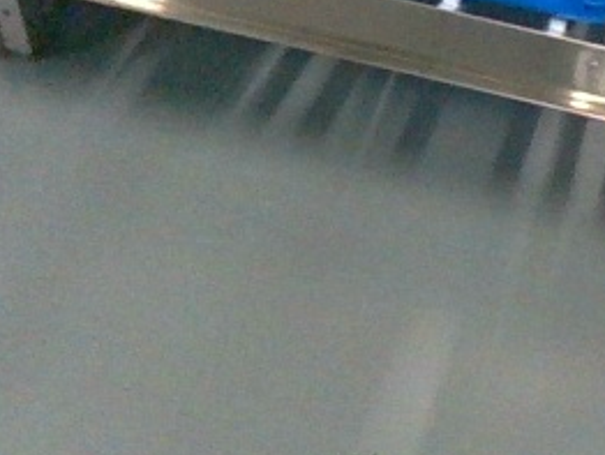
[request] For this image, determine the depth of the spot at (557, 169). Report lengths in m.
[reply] The spot at (557, 169) sits about 1.539 m away.
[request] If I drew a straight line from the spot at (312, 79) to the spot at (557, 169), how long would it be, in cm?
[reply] 47.7 cm or so.
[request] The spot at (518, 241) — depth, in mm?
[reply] Approximately 1419 mm.
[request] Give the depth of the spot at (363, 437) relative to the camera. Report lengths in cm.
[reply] Roughly 118.0 cm.
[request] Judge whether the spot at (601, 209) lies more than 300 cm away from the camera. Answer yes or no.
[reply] no
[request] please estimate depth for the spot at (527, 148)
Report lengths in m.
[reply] Somewhere near 1.575 m.
